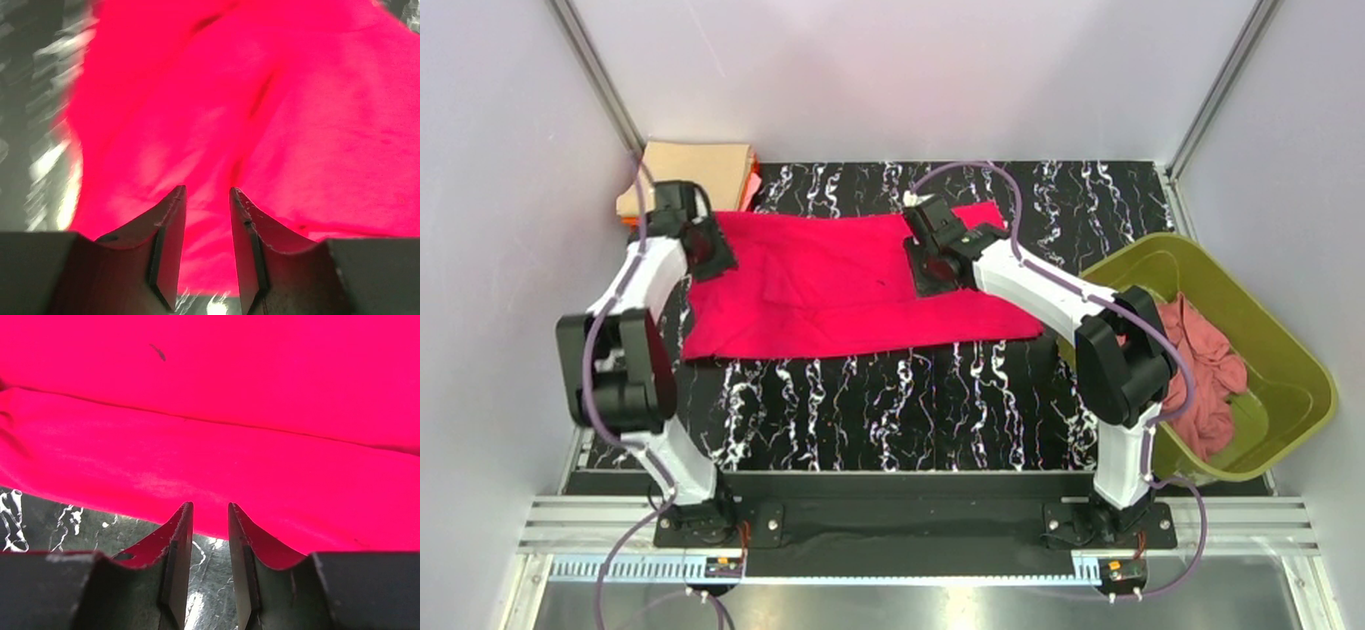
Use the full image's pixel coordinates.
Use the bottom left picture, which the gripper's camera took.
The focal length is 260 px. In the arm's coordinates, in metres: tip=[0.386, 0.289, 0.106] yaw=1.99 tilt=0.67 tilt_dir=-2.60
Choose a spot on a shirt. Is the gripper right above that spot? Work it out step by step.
Shirt: pixel (229, 380)
Where the gripper would land: (220, 476)
Gap right in the picture ≈ 0.008 m
Gap up in the picture ≈ 0.083 m
Picture right, in the arm's axes = (cos(yaw), sin(yaw)) = (cos(1.99), sin(1.99)) = (-0.407, 0.913)
Picture up, in the arm's axes = (-sin(yaw), cos(yaw)) = (-0.913, -0.407)
Move = gap right × picture right + gap up × picture up = 0.008 × (-0.407, 0.913) + 0.083 × (-0.913, -0.407) = (-0.079, -0.026) m
Goal = tip + move = (0.386, 0.289) + (-0.079, -0.026) = (0.307, 0.263) m
Distance to move = √((-0.079)² + (-0.026)²) = 0.083 m
Lined up (within 0.02 m)? 0.083 ≥ 0.02, so no
